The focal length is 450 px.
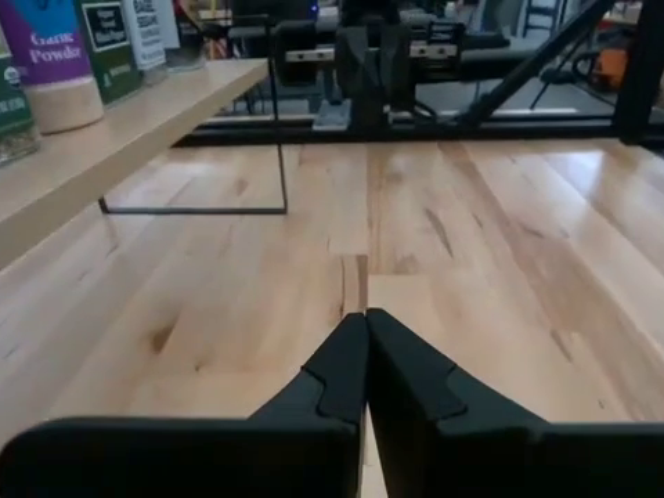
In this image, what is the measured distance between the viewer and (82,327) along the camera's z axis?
0.297 metres

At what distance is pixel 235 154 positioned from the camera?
0.601 meters

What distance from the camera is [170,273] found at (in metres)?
0.351

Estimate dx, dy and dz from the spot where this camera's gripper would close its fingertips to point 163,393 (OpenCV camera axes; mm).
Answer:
(-102, 60, 136)

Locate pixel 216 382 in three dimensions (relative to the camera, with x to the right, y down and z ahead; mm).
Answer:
(-65, 75, 251)

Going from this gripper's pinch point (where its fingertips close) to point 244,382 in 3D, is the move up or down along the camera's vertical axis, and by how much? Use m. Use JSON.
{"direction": "down", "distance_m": 0.055}

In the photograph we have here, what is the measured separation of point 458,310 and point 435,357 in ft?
0.765

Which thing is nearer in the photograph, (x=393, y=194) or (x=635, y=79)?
(x=393, y=194)

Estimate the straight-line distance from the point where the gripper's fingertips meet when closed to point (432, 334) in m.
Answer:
0.181

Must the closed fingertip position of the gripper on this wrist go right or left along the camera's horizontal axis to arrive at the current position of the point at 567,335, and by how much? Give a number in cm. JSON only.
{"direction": "right", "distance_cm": 13.5}

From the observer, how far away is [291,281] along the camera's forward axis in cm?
33.5

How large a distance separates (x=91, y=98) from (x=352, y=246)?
0.771 feet

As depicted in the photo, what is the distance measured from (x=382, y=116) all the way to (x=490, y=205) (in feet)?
0.825

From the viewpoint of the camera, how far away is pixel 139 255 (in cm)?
37.7

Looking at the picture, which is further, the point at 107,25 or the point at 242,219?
the point at 242,219

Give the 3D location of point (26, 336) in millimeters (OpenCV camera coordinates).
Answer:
(-201, 58, 290)

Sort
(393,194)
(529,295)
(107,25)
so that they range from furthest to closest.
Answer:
(393,194) → (529,295) → (107,25)

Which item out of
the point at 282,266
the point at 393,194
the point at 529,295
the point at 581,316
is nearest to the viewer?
the point at 581,316

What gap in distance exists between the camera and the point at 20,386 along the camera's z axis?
25.2 cm

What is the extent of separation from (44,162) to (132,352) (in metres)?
0.168

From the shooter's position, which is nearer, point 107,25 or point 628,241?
point 107,25

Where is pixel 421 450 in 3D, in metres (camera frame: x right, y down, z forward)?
(0.013, 0.029, 0.065)

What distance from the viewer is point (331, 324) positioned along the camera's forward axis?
0.290 meters

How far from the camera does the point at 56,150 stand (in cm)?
15.0

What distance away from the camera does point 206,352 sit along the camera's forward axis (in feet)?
0.894

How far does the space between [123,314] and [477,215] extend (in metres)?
0.310

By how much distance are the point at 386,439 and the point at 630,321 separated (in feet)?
0.871
